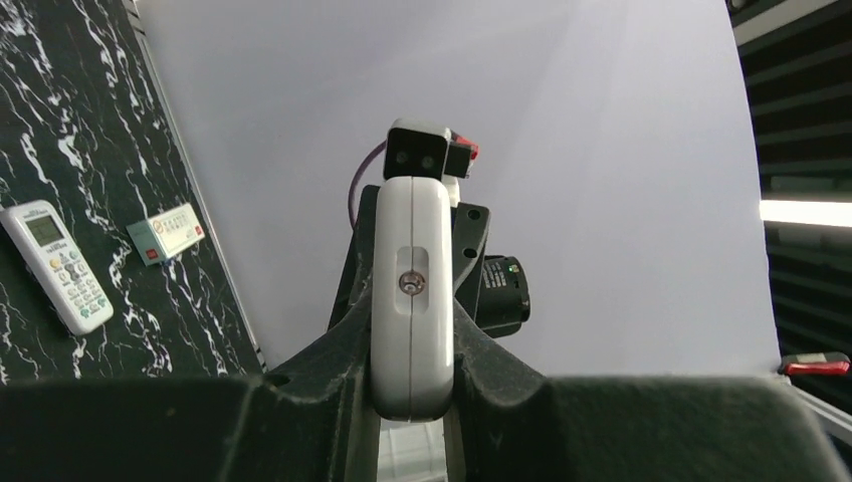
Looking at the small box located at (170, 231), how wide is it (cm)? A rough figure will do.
Approx. 6 cm

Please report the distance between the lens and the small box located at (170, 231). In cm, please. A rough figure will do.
Approx. 58 cm

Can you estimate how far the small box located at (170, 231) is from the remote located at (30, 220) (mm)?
Approx. 184 mm

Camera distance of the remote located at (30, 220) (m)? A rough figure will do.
Approx. 0.39 m

